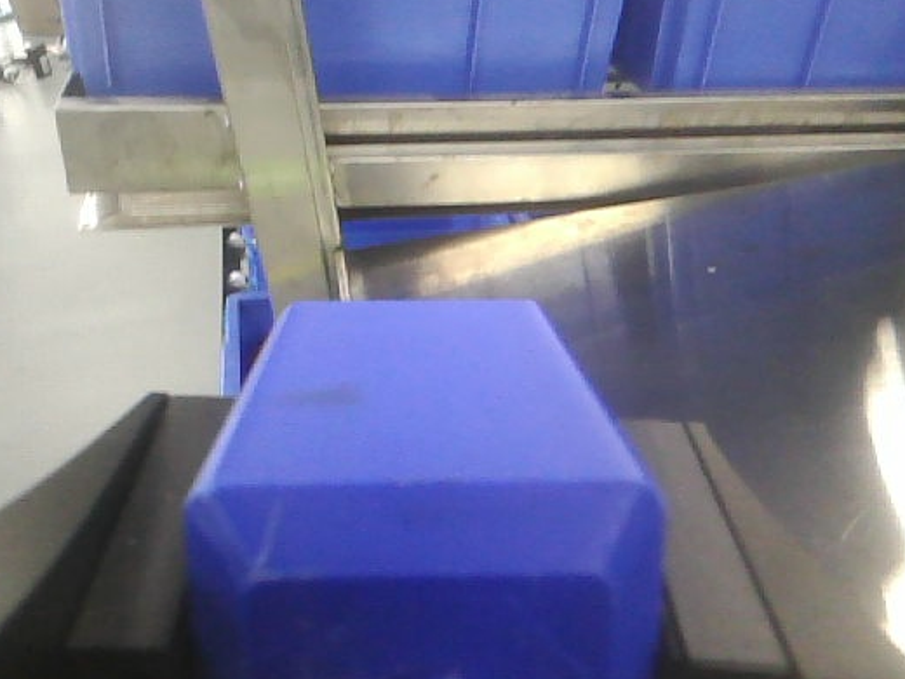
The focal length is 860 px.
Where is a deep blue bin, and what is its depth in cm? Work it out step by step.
Location: (427, 517)
Opposite edges: (187, 520), (662, 520)
Size in pixels = 662 - 187 = 475 px
Actual size: about 4.0 cm
Depth = focal length * actual size / size in pixels = 860 * 4.0 / 475 = 7.2 cm
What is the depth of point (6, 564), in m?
0.074
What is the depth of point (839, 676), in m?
0.067
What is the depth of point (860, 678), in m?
0.067
